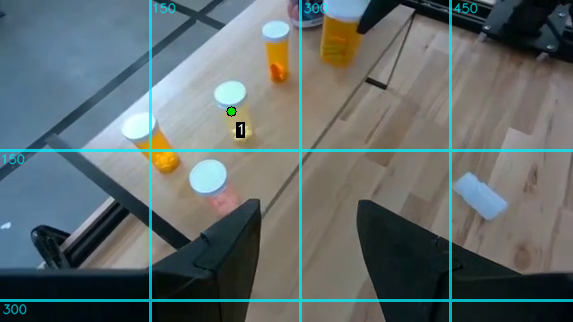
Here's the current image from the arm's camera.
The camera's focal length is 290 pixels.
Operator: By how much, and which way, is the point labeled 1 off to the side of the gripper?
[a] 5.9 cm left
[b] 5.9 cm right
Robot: a
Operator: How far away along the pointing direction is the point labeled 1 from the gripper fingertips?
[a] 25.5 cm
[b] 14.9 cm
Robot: b
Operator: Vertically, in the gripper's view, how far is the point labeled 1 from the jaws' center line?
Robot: 1.3 cm up.
